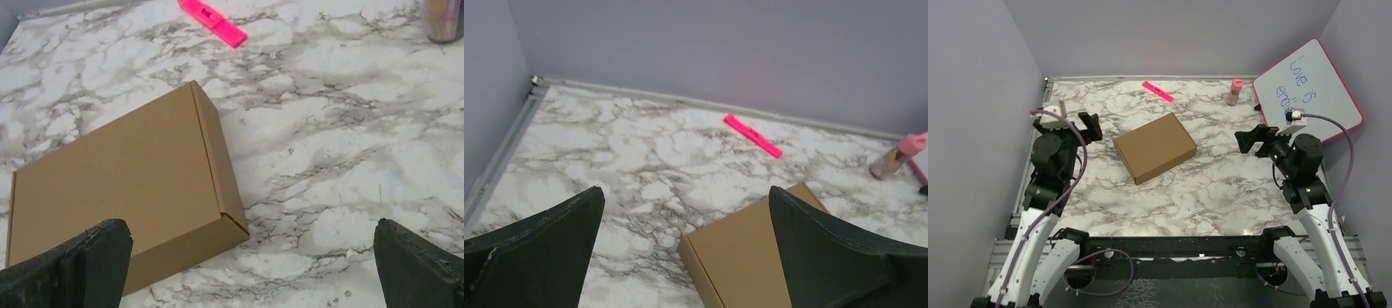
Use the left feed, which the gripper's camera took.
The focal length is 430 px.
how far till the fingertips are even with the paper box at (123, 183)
20.0 centimetres
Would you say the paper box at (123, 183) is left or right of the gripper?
left
